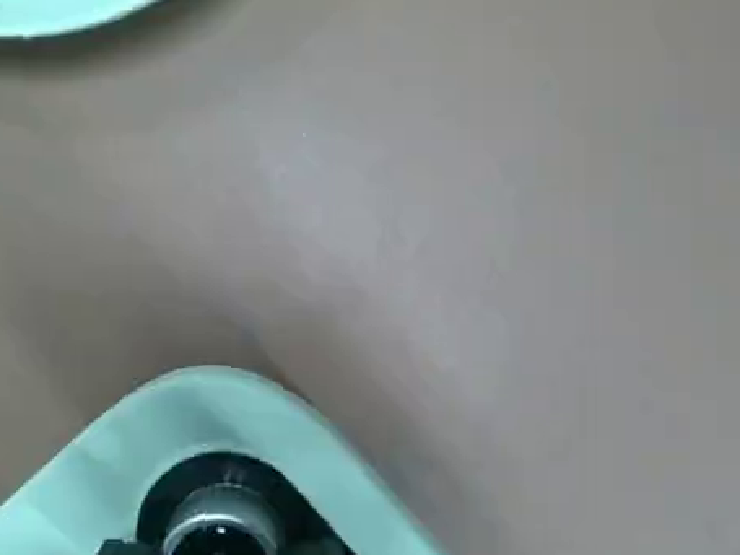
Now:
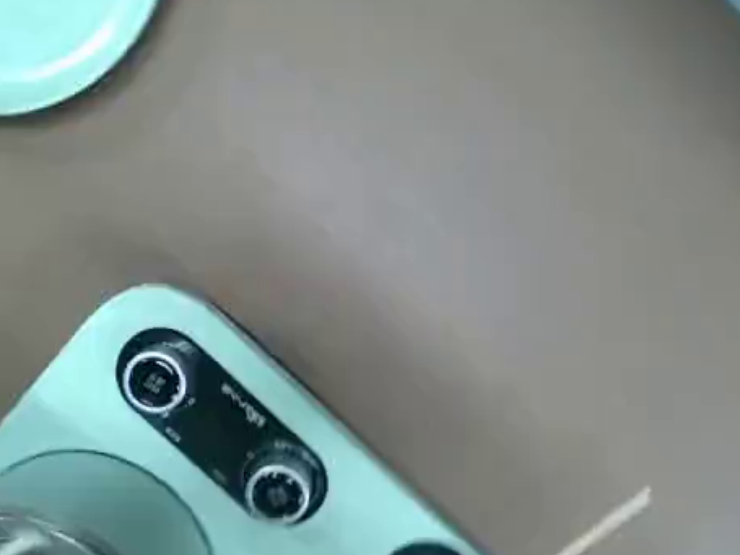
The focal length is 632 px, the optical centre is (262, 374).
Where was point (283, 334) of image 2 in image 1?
[409, 461]
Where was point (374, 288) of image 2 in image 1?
[568, 405]
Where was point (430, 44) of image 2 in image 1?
[720, 20]
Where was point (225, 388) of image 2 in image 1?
out of view
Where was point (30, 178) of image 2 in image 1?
[17, 156]
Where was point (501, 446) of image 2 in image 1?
out of view
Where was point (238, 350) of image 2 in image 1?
[372, 510]
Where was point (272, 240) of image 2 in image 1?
[412, 307]
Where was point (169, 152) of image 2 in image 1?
[261, 142]
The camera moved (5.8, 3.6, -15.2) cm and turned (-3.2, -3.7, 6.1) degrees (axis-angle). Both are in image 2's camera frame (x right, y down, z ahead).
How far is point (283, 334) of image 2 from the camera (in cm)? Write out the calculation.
Match in image 1: (409, 461)
Lens distortion: small
Corrected for the turn = (409, 461) rotated by (3.2, 3.7, -6.1) degrees = (458, 408)
Disparity in x = 458 - 283 = 175 px
Pixels from centre = 458 - 262 = 196 px
Depth = (focal length × move right - pixels from centre × move ahead) / disparity = (632 × 5.8 - 196 × (-15.2)) / 175 = (3665.6 - (-2979.2)) / 175 = 6644.8 / 175 = 38.0 cm
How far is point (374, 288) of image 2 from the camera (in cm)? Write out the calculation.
Match in image 1: (568, 405)
Lens distortion: small
Corrected for the turn = (568, 405) rotated by (3.2, 3.7, -6.1) degrees = (620, 334)
Disparity in x = 620 - 374 = 246 px
Pixels from centre = 620 - 262 = 358 px
Depth = (focal length × move right - pixels from centre × move ahead) / disparity = (632 × 5.8 - 358 × (-15.2)) / 246 = (3665.6 - (-5441.6)) / 246 = 9107.2 / 246 = 37.0 cm
